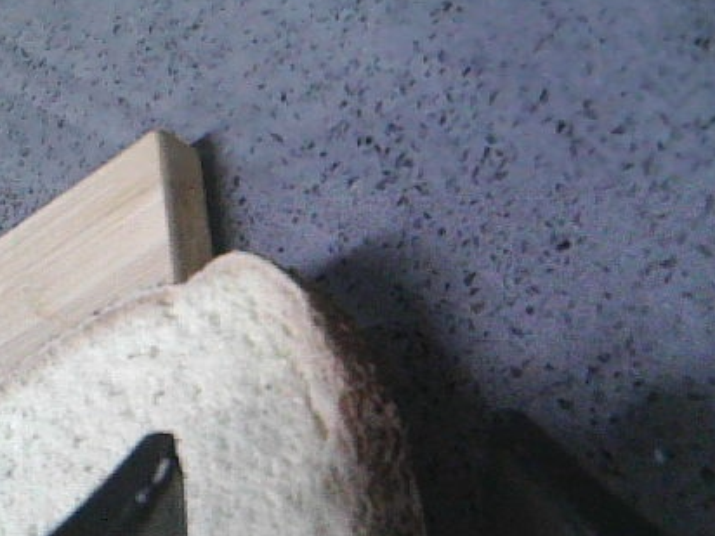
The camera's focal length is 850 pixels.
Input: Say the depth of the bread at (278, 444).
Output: 0.151 m.
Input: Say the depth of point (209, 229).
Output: 0.225 m.
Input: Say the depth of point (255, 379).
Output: 0.158 m.
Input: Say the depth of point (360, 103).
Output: 0.212 m.
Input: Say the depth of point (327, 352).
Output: 0.152 m.
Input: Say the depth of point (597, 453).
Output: 0.152 m.
